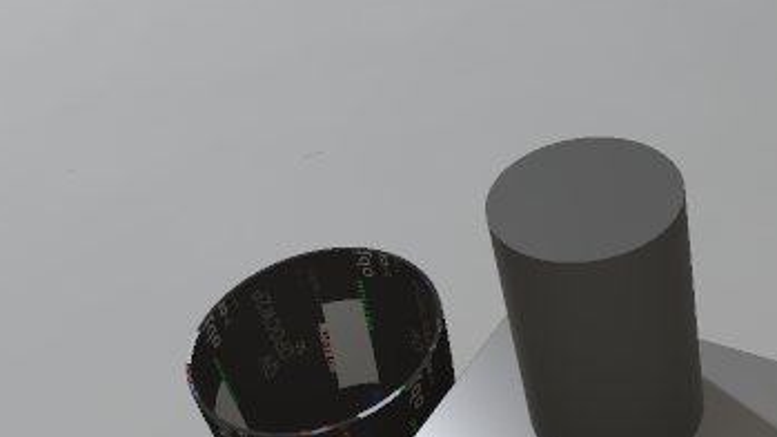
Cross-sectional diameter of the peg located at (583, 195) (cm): 3.6
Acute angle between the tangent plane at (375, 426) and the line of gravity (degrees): 1
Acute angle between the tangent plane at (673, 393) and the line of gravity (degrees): 0
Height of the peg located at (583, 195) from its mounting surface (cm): 5.6
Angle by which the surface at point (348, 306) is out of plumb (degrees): 4
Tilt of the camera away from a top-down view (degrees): 53
